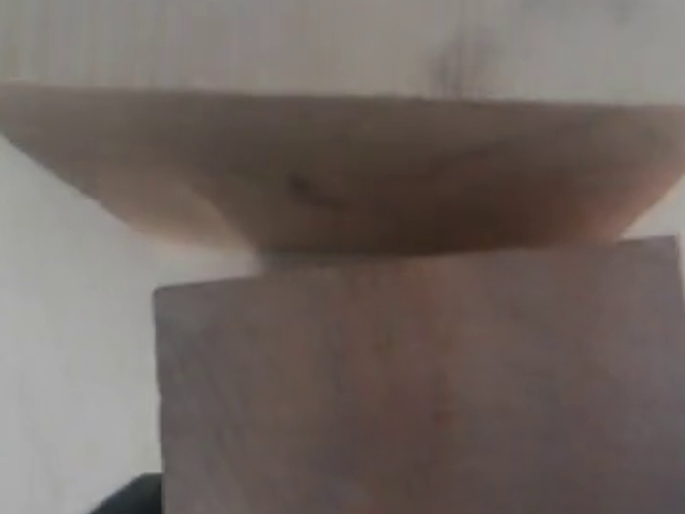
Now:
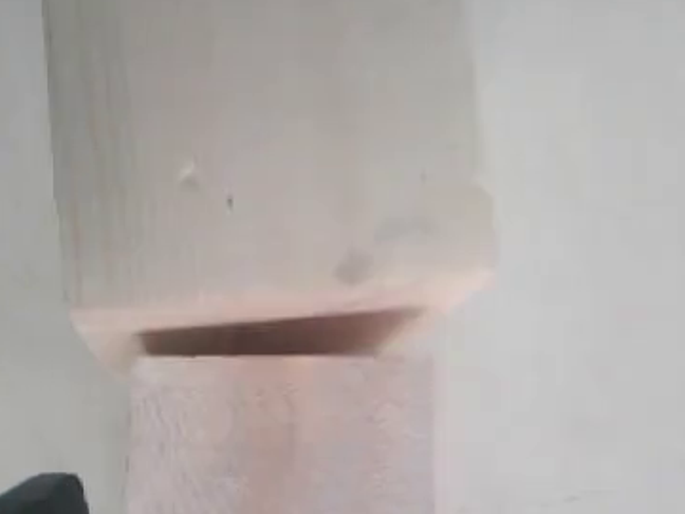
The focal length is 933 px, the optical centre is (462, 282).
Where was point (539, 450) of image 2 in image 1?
out of view
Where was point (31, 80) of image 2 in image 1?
out of view
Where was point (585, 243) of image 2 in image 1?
out of view
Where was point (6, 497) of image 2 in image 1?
on the gripper
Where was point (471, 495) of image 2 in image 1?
out of view
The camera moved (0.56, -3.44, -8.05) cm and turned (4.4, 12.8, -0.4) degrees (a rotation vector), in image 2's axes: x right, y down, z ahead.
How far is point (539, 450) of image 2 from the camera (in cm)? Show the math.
Match in image 1: out of view, so can't triangulate
Estimated depth ≈ 26.3 cm
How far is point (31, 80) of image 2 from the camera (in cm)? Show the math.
Match in image 1: out of view, so can't triangulate
Estimated depth ≈ 24.3 cm
